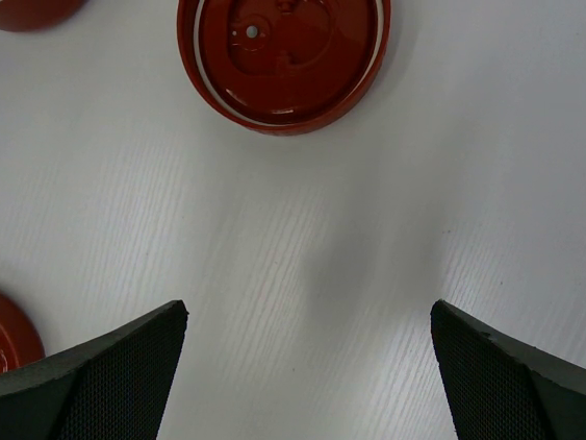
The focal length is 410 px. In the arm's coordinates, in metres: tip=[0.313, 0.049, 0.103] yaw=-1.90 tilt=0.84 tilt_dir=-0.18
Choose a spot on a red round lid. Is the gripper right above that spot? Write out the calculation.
Red round lid: pixel (10, 341)
Going straight down, the gripper lands at: (332, 282)
Gap right in the image: about -0.207 m
Gap up in the image: about -0.042 m
Image right, in the arm's axes = (cos(yaw), sin(yaw)) = (cos(-1.90), sin(-1.90)) = (-0.323, -0.946)
Image up, in the arm's axes = (-sin(yaw), cos(yaw)) = (0.946, -0.323)
Move = gap right * image right + gap up * image up = -0.207 * (-0.323, -0.946) + (-0.042) * (0.946, -0.323) = (0.027, 0.209) m
Target = tip + move = (0.313, 0.049) + (0.027, 0.209) = (0.340, 0.258) m
Length of the move = sqrt(0.027^2 + 0.209^2) = 0.211 m
Lined up (within 0.02 m)? 0.211 >= 0.02, so no
